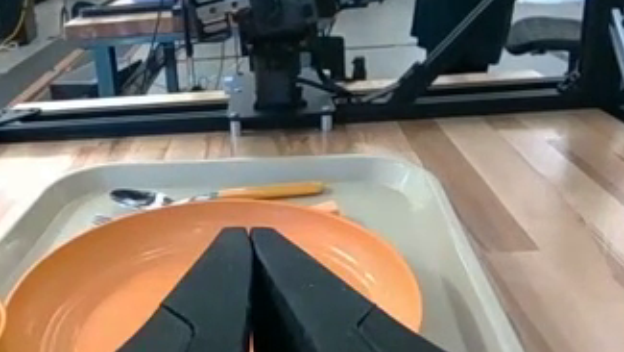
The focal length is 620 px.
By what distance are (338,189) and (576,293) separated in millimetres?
219

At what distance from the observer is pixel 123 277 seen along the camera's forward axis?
17.14 inches

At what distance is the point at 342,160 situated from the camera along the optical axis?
600 mm

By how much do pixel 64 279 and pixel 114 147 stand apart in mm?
336

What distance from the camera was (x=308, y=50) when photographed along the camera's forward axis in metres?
0.735

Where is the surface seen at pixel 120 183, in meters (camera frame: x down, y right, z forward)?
(0.008, -0.189, 0.590)

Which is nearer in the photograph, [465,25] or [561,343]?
[561,343]

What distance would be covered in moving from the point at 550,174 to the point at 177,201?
13.38 inches

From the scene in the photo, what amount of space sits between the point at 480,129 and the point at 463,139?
3.5cm

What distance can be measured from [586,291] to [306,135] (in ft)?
1.205

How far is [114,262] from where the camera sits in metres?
0.441

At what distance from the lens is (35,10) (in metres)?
5.130

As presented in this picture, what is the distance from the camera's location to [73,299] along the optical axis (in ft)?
1.316

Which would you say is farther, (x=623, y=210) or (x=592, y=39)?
(x=592, y=39)

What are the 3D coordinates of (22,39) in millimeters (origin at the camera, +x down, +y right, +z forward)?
(-1221, -2589, 5170)

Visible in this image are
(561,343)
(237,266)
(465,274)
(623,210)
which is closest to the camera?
(237,266)

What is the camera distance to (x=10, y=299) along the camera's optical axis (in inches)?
14.17

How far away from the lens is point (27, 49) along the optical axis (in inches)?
200.83

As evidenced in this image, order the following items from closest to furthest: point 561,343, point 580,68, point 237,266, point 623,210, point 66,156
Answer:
point 237,266, point 561,343, point 623,210, point 66,156, point 580,68

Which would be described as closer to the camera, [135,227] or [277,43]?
[135,227]

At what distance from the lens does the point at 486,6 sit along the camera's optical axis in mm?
723

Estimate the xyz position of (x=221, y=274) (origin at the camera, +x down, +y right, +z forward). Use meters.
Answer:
(0.013, -0.012, 0.084)
